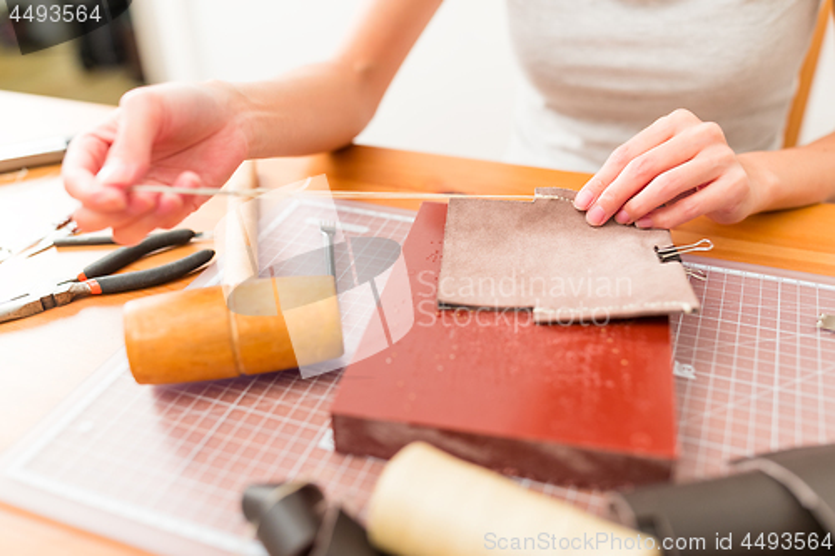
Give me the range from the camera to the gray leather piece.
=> The depth is 0.40 m.
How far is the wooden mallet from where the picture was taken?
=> The wooden mallet sits about 0.37 m away.
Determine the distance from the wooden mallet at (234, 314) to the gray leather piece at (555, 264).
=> Around 0.16 m.
